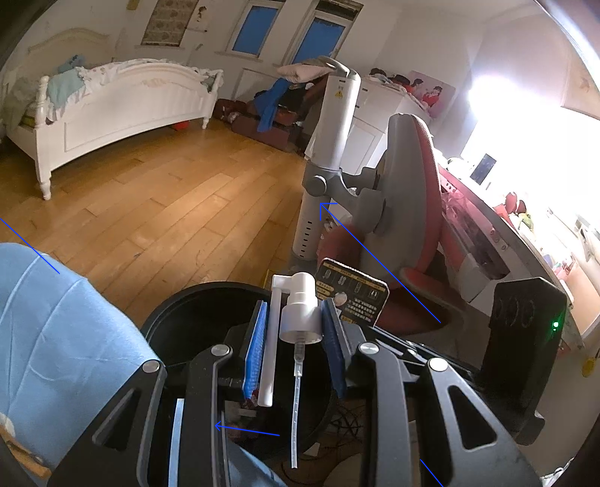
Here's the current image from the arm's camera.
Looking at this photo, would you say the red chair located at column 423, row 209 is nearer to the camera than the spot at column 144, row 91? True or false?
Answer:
True
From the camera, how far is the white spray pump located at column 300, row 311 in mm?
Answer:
115 mm
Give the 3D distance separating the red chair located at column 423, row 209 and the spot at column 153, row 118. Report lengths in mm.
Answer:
1948 mm
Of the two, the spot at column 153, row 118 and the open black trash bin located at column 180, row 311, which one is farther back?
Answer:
The spot at column 153, row 118
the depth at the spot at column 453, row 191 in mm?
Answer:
352 mm
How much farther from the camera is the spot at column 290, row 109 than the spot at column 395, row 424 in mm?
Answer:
2003 mm
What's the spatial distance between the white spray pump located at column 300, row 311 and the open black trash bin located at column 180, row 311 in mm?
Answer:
261 mm
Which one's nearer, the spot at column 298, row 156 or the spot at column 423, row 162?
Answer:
The spot at column 423, row 162
